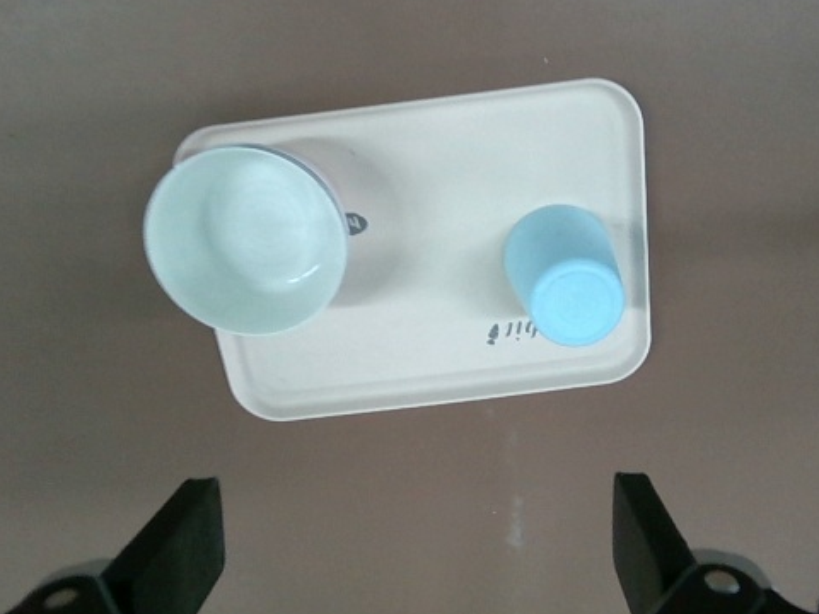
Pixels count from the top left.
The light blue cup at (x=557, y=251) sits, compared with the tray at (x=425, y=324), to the right in the photo.
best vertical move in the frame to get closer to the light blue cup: up
